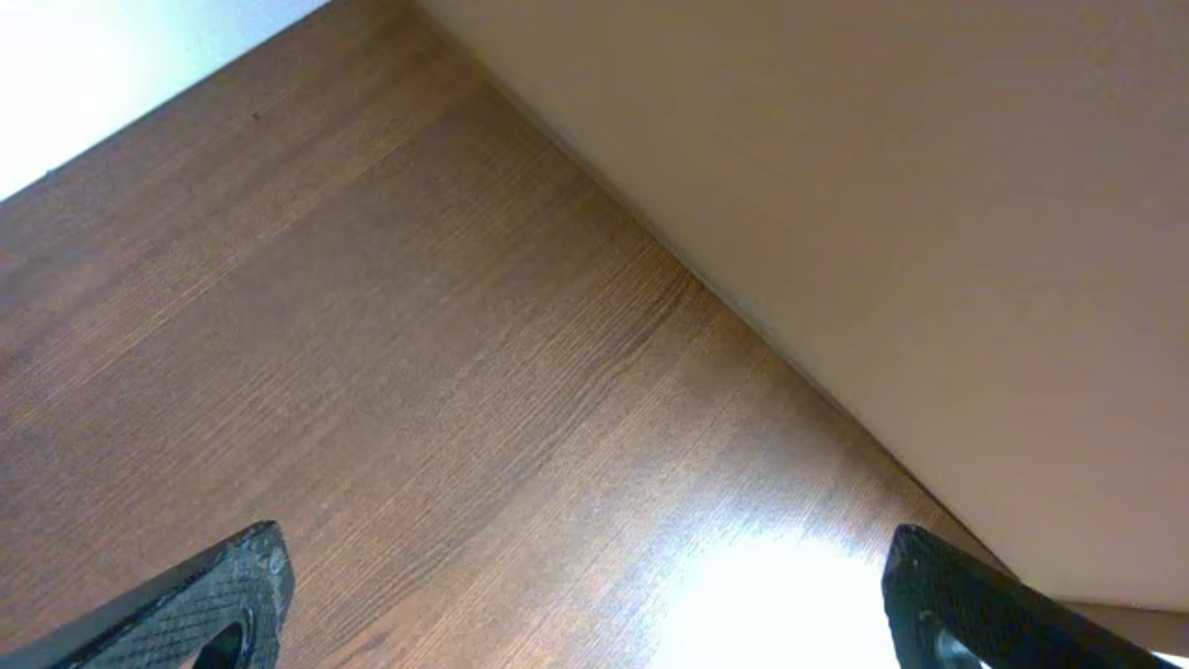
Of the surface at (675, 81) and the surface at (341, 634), the surface at (675, 81) is higher.
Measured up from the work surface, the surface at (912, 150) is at 9.2 inches.
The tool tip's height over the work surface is 14.8 inches.
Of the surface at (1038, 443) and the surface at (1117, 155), the surface at (1038, 443) is lower.
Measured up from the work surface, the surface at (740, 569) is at 0.0 inches.
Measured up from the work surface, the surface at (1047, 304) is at 8.7 inches.
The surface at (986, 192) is 9.6 inches above the work surface.
